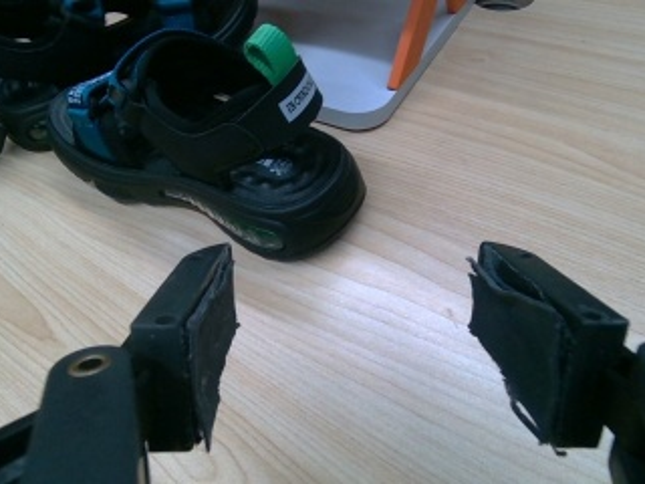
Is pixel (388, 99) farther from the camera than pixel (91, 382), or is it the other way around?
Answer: pixel (388, 99)
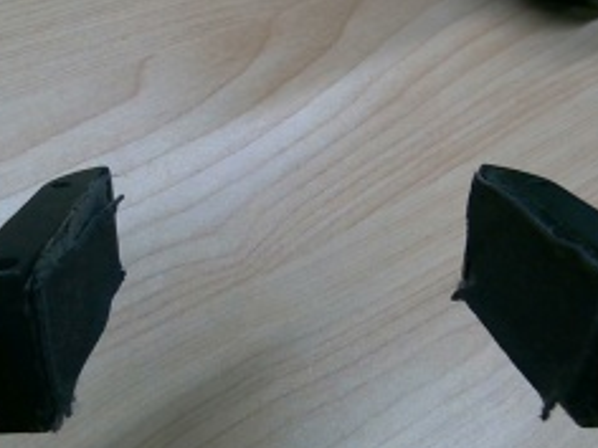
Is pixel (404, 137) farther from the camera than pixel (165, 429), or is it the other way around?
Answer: pixel (404, 137)
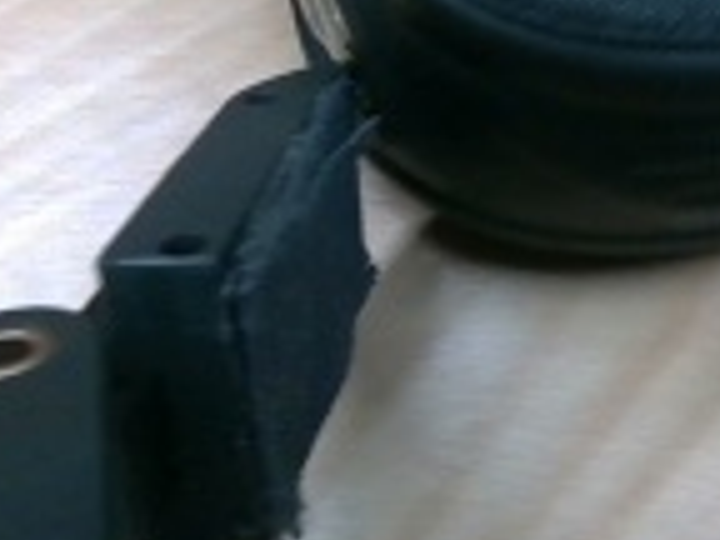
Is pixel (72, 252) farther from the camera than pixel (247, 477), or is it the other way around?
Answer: pixel (72, 252)
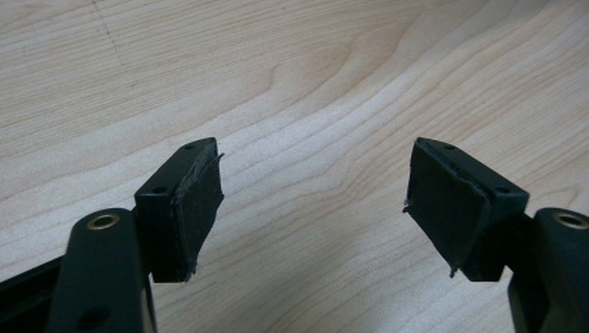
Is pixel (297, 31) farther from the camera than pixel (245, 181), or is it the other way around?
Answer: pixel (297, 31)
